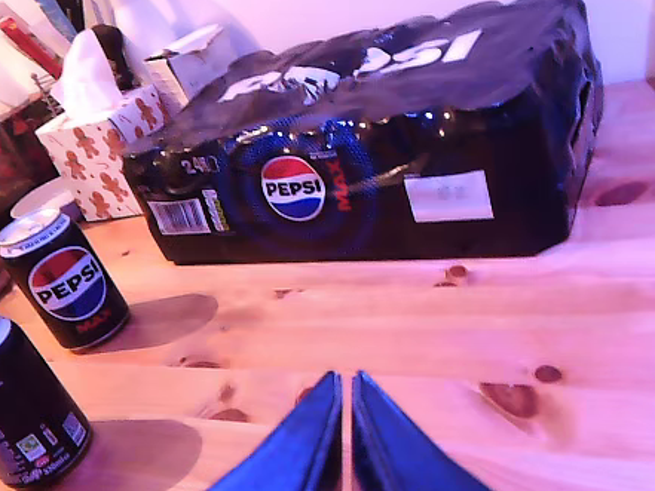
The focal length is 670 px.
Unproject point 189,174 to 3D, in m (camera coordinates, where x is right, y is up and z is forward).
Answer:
(-0.121, 0.062, 0.590)

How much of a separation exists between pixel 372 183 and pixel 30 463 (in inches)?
11.94

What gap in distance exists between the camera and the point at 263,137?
0.542m

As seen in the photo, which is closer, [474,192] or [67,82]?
[474,192]

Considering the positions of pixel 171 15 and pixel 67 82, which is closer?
pixel 67 82

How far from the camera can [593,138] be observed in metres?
0.584

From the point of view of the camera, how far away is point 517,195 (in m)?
0.467

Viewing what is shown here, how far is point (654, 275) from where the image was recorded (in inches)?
16.90

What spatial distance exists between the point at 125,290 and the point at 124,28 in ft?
1.124

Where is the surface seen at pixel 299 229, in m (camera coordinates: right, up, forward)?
(-0.024, 0.014, 0.567)

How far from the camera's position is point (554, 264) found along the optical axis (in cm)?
47.2

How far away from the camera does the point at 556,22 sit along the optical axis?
1.748ft

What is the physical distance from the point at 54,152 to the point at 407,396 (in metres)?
0.566

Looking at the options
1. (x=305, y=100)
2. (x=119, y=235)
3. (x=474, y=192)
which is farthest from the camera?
(x=119, y=235)

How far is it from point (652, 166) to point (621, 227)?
0.283ft

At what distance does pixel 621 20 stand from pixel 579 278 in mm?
326

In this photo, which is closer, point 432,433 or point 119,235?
point 432,433

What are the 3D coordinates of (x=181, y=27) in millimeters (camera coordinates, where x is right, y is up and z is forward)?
(-181, 272, 846)

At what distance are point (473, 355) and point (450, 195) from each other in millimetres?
123

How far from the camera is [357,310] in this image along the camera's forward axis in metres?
0.504

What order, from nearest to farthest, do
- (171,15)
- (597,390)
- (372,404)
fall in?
(372,404), (597,390), (171,15)

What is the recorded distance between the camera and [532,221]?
1.559ft

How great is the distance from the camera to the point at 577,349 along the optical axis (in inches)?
15.69
